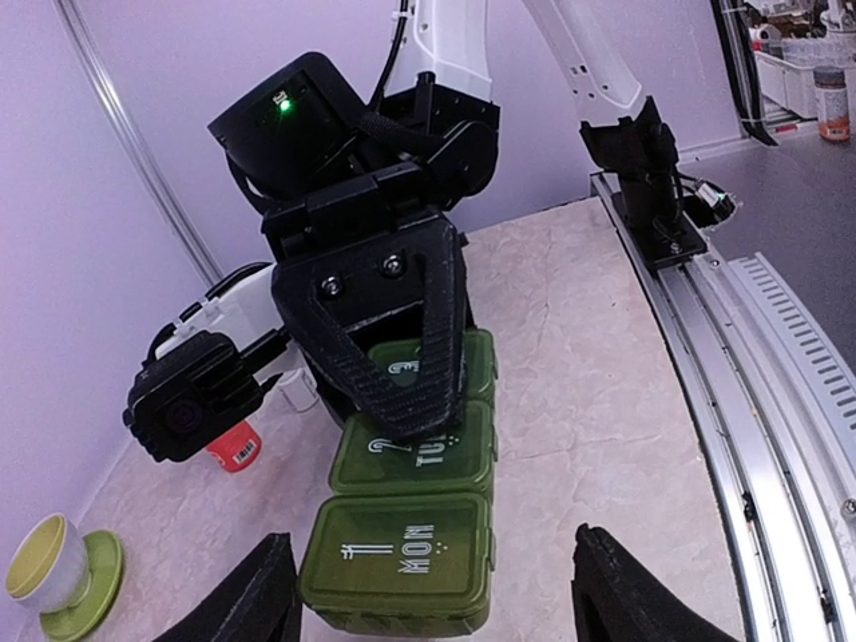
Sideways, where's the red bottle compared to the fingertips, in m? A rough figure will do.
Looks like 0.19 m left.
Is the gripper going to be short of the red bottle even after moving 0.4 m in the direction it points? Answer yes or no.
No.
